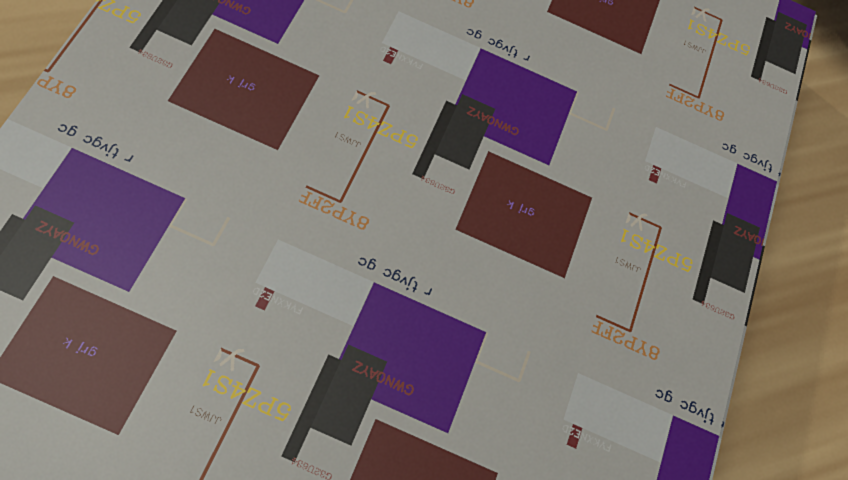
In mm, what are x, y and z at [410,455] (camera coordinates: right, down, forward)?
(-3, 40, 176)

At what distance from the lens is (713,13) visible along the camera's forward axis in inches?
9.50

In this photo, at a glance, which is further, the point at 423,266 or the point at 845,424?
the point at 845,424

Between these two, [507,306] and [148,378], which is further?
[507,306]

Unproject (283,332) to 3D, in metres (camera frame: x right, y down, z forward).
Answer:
(-0.027, 0.018, 0.181)

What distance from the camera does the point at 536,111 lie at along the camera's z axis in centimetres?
21.6

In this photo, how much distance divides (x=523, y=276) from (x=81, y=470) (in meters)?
0.093

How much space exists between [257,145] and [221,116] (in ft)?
0.033

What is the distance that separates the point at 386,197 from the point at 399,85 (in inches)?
1.14

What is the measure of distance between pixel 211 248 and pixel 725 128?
0.406 ft

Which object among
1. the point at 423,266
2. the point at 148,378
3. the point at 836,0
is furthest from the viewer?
the point at 836,0

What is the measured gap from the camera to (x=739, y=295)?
20.6cm

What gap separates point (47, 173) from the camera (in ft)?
0.609

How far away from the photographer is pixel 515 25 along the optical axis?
22.6cm

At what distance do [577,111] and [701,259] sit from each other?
0.044m

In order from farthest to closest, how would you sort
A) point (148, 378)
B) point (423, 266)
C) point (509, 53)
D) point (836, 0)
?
point (836, 0) > point (509, 53) > point (423, 266) > point (148, 378)

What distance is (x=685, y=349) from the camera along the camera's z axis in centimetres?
19.8

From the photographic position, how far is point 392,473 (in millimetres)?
174

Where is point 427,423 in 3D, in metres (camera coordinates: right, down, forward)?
(0.001, 0.035, 0.180)

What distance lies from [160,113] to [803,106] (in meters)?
0.174

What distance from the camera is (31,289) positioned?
175 millimetres

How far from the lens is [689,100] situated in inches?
8.95
